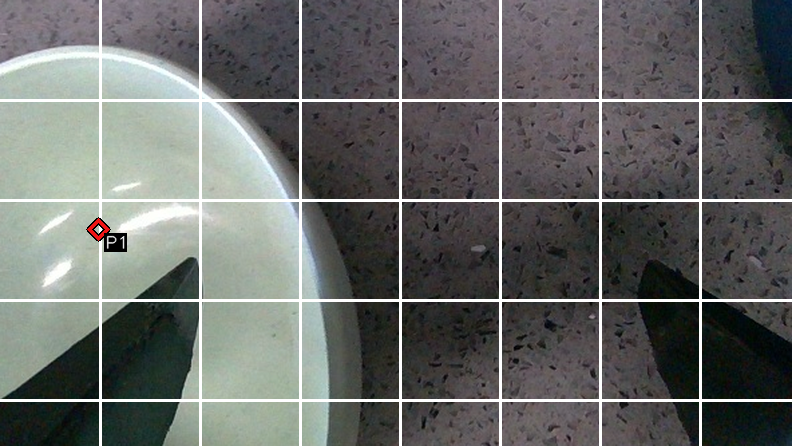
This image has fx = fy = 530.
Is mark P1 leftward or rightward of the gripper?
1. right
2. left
2
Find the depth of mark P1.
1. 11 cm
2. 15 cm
2
